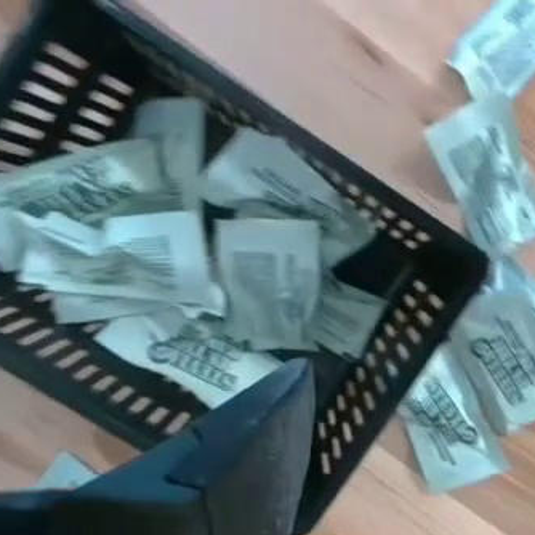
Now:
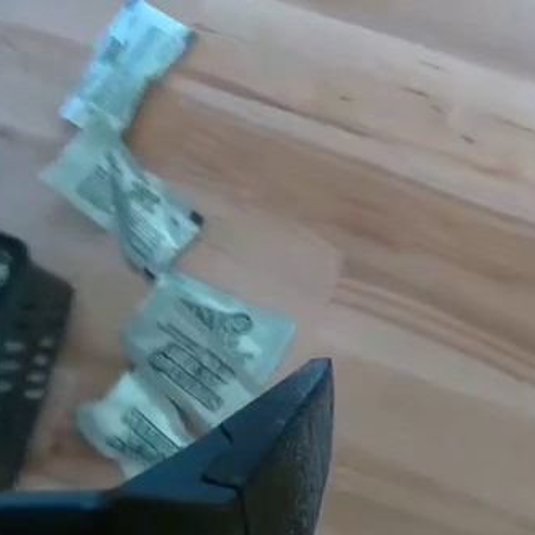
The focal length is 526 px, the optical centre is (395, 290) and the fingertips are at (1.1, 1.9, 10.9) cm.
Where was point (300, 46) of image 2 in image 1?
out of view
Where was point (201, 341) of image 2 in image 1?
[528, 344]
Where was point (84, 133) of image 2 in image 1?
[477, 100]
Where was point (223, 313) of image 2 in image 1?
out of view
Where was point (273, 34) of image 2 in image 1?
out of view
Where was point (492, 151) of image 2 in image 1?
out of view
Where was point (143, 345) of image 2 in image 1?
[470, 328]
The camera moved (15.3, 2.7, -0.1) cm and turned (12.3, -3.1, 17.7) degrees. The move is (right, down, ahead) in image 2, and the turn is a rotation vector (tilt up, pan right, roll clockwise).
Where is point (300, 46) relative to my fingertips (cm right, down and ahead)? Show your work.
In image 1: out of view, so can't triangulate
Estimated depth ≈ 22.7 cm
Right of the camera = (x − centre x) × depth / focal length = (300 − 395) × 22.7 / 526 = -4.1 cm
Down from the camera = (y − centre y) × depth / focal length = (46 − 290) × 22.7 / 526 = -10.5 cm
Offset = (right, down, depth) − fingertips = (-4.1, -10.5, 22.7) − (1.1, 1.9, 10.9) = (-5.2, -12.4, 11.8) cm
If I closed now, would that point be between the fingertips? no
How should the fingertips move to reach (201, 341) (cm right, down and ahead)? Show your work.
In image 1: (528, 344)
Lens distortion: small
Corrected for the turn = (528, 344) rotated by (-12.3, 3.1, -17.7) degrees = (593, 412)
Disparity in x = 593 − 201 = 392 px
Pixels from centre = 593 − 395 = 198 px
Depth = (focal length × move right − pixels from centre × move ahead) / disparity = (526 × 15.3 − 198 × (-0.1)) / 392 = (8047.8 − (-19.8)) / 392 = 8067.6 / 392 = 20.6 cm
Right of the camera = (x − centre x) × depth / focal length = (201 − 395) × 20.6 / 526 = -7.6 cm
Down from the camera = (y − centre y) × depth / focal length = (341 − 290) × 20.6 / 526 = 2.0 cm
Offset = (right, down, depth) − fingertips = (-7.6, 2.0, 20.6) − (1.1, 1.9, 10.9) = (-8.7, 0.1, 9.7) cm
If I closed now, would that point be between the fingertips? no
